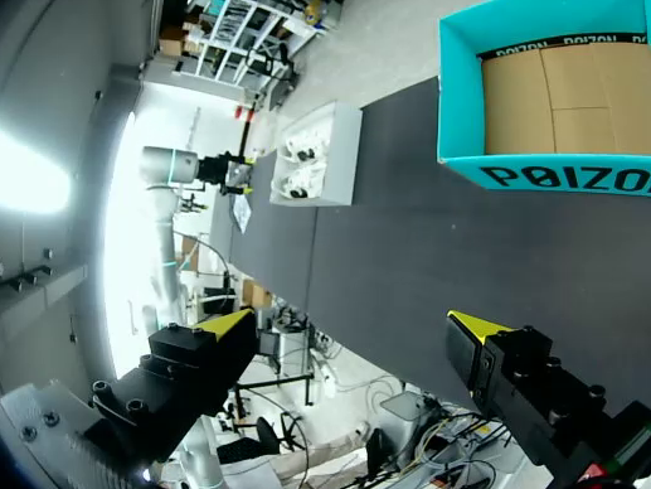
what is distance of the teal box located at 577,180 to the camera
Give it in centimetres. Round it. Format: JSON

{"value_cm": 22}

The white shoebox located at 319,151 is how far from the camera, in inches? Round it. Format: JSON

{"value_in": 32}

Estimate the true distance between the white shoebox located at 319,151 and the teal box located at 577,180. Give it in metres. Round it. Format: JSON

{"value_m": 0.72}

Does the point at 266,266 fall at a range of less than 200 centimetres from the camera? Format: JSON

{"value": true}

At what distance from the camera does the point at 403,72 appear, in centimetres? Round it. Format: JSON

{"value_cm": 163}

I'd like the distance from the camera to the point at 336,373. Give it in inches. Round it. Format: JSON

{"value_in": 79}

